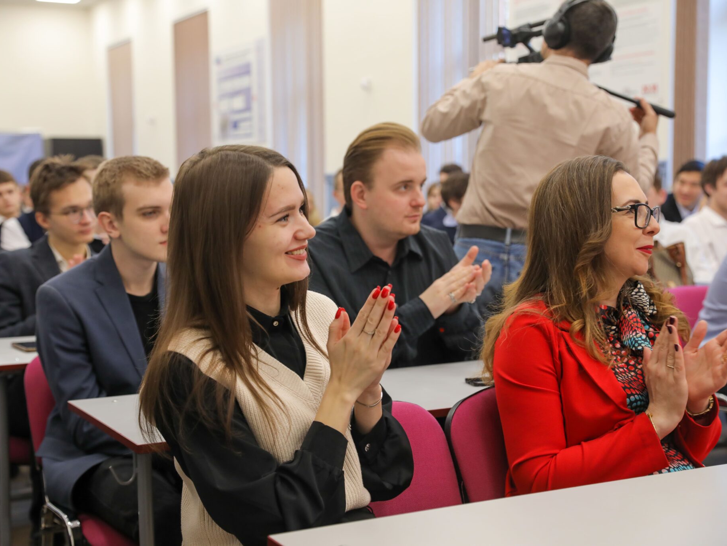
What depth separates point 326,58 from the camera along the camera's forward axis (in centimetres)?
836

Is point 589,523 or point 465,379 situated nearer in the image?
point 589,523

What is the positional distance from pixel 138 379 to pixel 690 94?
452 cm

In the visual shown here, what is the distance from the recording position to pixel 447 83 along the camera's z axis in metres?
7.06

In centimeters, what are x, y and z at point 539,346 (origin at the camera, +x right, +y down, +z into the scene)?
(34, 14, 155)

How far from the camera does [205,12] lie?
407 inches

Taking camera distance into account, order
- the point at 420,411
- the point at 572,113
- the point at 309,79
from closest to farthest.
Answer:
the point at 420,411 < the point at 572,113 < the point at 309,79

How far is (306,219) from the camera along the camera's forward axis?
1.42 meters

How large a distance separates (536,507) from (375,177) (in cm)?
151

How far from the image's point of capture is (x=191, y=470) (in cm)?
122

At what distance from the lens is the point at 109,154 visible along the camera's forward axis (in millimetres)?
13516

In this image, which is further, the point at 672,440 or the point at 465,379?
the point at 465,379

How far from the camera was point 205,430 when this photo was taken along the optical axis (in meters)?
1.23

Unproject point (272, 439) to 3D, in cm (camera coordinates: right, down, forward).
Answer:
(-15, 27, 128)

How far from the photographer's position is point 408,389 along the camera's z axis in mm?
2073

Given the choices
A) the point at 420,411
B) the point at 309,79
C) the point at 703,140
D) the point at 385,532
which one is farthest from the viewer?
the point at 309,79

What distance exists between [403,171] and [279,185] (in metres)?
1.19

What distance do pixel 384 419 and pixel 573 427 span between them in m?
0.38

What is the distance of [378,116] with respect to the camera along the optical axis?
779cm

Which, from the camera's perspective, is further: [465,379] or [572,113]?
[572,113]

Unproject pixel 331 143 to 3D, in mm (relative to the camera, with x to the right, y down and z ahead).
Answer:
(-344, -1377, 8432)

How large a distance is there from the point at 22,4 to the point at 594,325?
13710mm

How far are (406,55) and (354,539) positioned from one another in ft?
22.4
